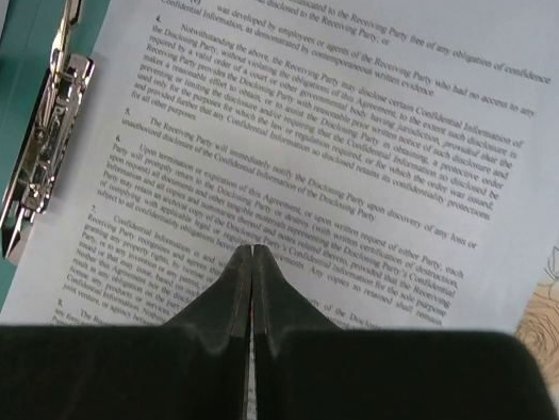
- Does the point at (305, 262) appear deeper in the image than the point at (198, 305)? Write 1 for yes and 0 for no.
= 1
- I want to know how far the white printed paper sheets near (341, 123) is from the camera. In millimetres, please. Digits only.
= 187
- From this vantage point, how far off is the point at (394, 228)? In millimetres, please. Digits only.
= 187
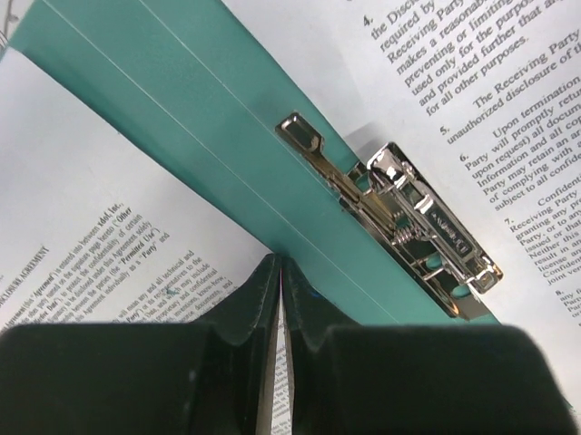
- Does the thin teal-green flat folder near (182, 118) appear deeper in the image than the point at (231, 275)? Write 1 for yes and 0 for no.
= 0
- I want to know how far the point at (93, 420) is from the camera. In millimetres, please. Digits only.
= 28
- From this vantage point, how far off is the point at (35, 360)? In millimetres, please. Digits only.
= 31
